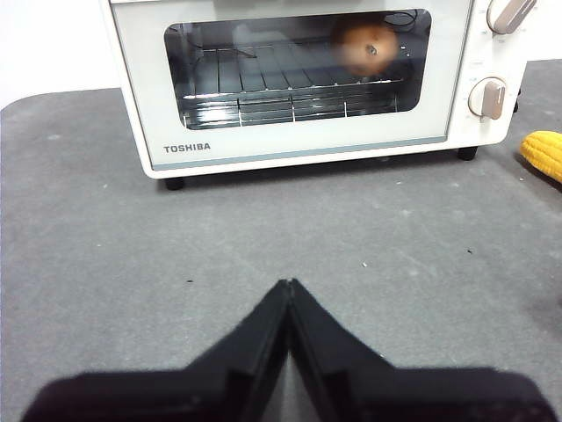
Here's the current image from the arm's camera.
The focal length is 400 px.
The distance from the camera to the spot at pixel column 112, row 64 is 68.3 centimetres.
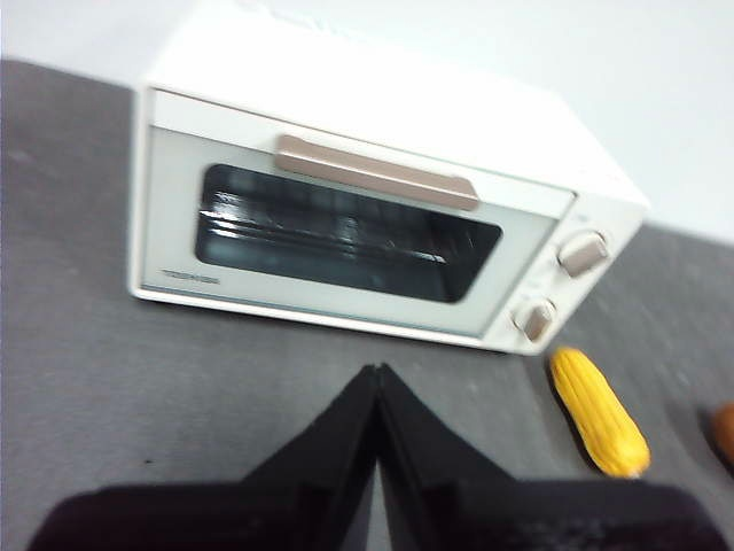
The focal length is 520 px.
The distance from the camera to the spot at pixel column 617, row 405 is 45.8 centimetres.
